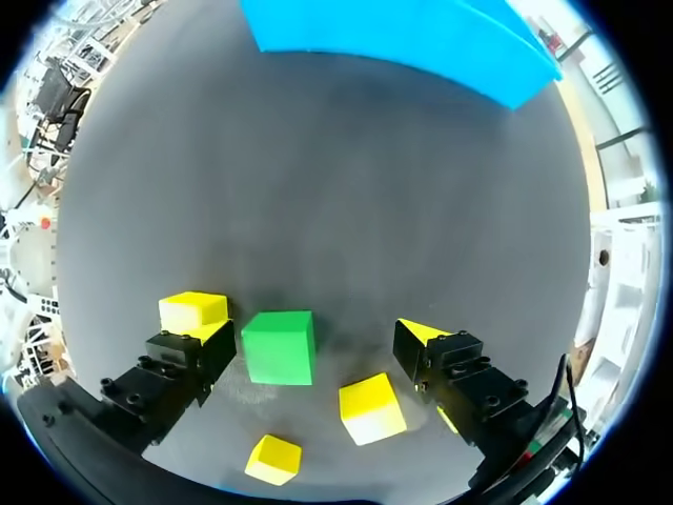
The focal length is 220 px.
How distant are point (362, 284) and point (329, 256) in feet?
0.072

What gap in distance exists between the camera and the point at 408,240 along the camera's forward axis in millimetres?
108

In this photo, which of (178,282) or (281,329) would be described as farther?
(178,282)

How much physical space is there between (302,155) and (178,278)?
0.349 feet

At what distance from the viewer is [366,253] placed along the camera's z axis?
11.0cm

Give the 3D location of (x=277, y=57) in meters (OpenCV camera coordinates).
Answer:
(-0.033, -0.135, 0.114)

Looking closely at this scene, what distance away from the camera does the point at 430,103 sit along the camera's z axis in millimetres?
106

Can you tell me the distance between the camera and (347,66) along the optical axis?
0.362ft

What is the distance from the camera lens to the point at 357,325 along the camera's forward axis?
0.110 m

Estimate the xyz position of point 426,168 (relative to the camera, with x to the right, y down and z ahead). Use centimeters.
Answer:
(5.6, -4.2, 10.7)

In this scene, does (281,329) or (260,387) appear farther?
(260,387)

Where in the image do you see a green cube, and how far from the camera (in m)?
(279, 345), 0.084 m

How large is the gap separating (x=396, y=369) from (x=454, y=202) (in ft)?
0.327

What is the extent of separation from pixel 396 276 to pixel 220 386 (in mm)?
133

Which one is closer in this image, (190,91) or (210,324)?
(210,324)

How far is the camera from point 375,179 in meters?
0.110

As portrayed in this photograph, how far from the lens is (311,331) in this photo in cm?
10.1

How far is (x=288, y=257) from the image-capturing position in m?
0.113
